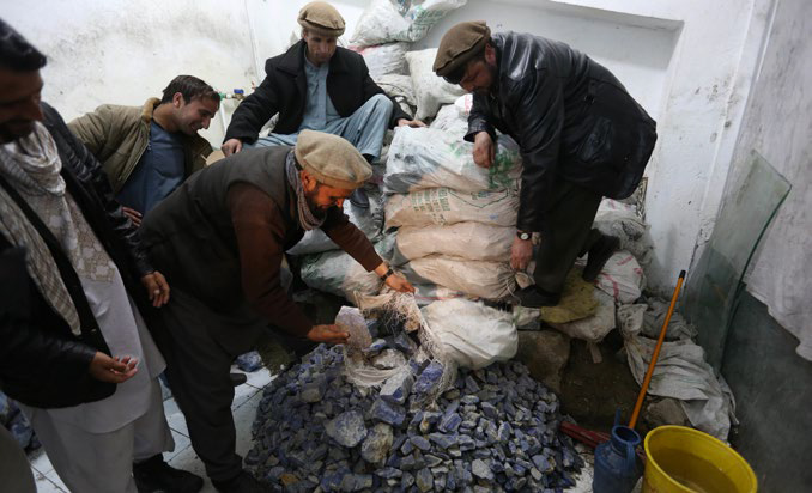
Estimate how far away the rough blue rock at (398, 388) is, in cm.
176.2
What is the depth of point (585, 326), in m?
2.029
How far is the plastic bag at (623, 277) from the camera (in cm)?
218.8
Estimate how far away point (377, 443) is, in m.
1.643
